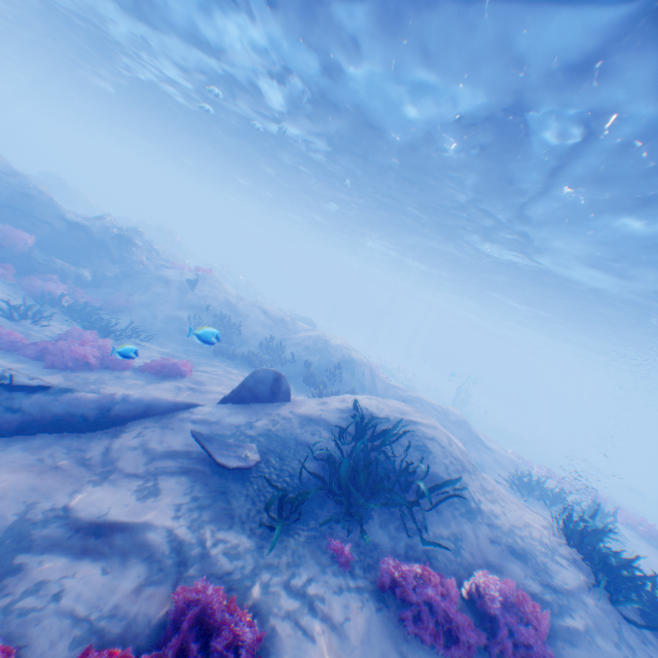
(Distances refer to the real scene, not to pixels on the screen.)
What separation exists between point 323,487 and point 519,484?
11.9m

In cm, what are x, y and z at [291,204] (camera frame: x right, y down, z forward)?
(-420, -1398, 3681)

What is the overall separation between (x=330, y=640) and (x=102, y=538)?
328 centimetres

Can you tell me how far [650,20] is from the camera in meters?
6.43

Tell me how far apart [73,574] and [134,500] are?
1.14 m

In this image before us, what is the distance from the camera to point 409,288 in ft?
198

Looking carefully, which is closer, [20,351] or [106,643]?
[106,643]

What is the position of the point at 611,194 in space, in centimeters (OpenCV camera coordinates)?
(1009, -479, 1176)

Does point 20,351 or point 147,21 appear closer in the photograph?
point 20,351

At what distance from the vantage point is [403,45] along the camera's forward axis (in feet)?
31.5

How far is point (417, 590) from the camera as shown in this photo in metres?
4.59

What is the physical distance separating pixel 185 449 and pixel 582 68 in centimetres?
1245

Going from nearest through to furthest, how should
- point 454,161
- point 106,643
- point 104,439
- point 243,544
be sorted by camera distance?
point 106,643
point 243,544
point 104,439
point 454,161

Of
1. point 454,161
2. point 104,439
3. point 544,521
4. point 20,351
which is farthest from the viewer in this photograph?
point 454,161

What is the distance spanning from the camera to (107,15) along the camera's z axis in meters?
15.5

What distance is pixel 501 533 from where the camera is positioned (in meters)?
6.59

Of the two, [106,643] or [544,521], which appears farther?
[544,521]

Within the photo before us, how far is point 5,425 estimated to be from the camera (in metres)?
6.03

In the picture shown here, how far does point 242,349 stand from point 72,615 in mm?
13391

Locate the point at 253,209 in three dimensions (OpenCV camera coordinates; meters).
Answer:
(-12.21, -19.35, 53.16)

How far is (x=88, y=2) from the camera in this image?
1511cm

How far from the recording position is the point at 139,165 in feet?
212

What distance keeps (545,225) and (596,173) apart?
5153 millimetres
